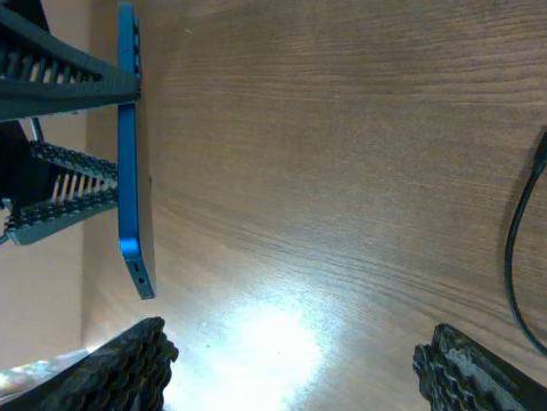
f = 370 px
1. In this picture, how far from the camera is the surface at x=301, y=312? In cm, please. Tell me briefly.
Around 37.2 cm.
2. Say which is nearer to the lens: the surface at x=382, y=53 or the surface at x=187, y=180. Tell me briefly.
The surface at x=382, y=53, it seems.
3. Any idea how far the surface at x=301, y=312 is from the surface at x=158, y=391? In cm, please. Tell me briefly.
Estimated: 29.1 cm.
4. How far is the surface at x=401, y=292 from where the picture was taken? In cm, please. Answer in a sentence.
Its depth is about 29.2 cm.
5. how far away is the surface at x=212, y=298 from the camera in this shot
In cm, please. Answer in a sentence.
The depth is 48.7 cm.
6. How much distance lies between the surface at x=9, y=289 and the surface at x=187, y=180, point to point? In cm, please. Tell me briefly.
51.8 cm or so.
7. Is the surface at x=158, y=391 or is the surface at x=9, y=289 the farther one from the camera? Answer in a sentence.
It's the surface at x=9, y=289.
